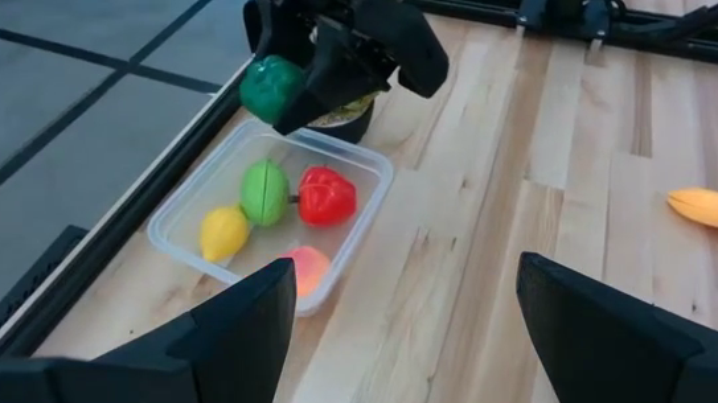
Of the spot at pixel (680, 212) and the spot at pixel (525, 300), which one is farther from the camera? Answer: The spot at pixel (680, 212).
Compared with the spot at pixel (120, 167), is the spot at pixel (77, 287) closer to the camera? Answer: Yep.
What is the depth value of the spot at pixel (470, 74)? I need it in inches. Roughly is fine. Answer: 23 in.
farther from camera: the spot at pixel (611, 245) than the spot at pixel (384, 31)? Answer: Yep.
